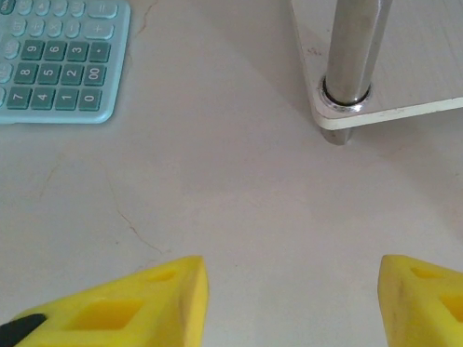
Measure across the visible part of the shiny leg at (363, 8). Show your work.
True size ≈ 2.3 cm
Edges: (337, 3), (388, 13)
Size in the image = sqrt((388 - 337)^2 + (13 - 3)^2) = 52 px
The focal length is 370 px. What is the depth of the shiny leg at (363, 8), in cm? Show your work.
Depth = focal length * true size / size in the image = 370 * 2.3 / 52 = 16.4 cm
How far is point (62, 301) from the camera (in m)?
0.069
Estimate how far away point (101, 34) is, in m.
0.297
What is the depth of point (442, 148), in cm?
26.4
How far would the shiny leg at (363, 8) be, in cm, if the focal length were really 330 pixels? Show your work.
Depth = focal length * true size / size in the image = 330 * 2.3 / 52 = 14.6 cm
